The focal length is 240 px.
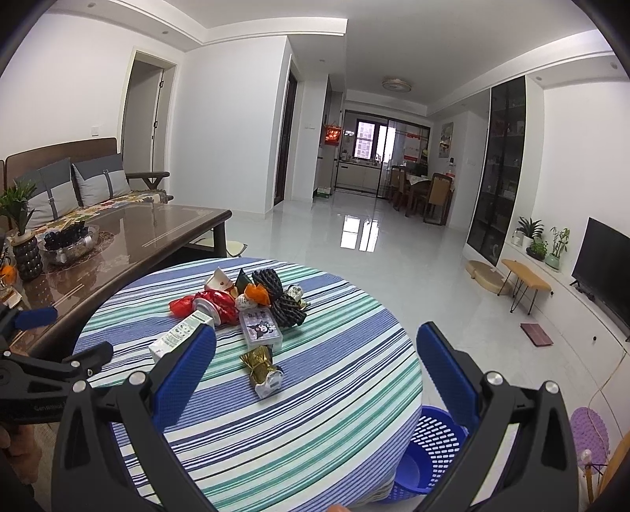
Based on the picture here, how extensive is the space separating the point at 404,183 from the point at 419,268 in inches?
107.83

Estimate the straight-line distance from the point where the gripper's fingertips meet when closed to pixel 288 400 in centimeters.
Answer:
23.8

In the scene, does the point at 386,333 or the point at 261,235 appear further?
the point at 261,235

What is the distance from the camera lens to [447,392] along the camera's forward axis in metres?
0.076

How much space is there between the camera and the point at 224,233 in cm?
110.4

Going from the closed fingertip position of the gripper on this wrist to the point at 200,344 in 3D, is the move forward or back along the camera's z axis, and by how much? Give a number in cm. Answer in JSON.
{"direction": "back", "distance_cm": 3.8}

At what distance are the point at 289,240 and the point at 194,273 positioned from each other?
1735mm

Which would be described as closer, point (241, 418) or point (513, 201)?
point (241, 418)

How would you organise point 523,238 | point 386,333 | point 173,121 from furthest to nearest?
point 173,121 → point 523,238 → point 386,333

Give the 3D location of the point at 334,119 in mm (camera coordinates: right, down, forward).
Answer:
(407, -2943, 4395)

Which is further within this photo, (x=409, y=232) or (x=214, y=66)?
(x=409, y=232)

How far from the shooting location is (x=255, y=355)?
1.135 feet

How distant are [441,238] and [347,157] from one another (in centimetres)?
315.3

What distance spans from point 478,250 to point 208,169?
346.1 cm

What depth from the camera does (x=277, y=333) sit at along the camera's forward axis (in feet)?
1.273

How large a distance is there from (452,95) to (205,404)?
4.901m

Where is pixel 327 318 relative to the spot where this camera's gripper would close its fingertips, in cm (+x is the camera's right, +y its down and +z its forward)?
(2.5, 8.3, 37.3)

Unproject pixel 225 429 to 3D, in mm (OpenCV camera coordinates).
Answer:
(-114, 213, 237)

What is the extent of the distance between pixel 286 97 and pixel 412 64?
6.383ft

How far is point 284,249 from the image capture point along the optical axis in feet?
6.819

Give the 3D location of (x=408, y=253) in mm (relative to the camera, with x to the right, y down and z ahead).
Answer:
(975, -87, 2408)

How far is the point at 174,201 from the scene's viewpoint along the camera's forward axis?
2.840 meters

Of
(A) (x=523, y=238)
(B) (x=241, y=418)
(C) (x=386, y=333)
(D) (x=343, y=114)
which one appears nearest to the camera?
(B) (x=241, y=418)

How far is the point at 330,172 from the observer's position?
15.343 ft

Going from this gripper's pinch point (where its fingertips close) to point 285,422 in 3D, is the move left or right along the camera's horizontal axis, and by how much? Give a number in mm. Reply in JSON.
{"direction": "left", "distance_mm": 40}

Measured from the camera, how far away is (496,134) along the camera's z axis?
2056 mm

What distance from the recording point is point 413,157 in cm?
509.3
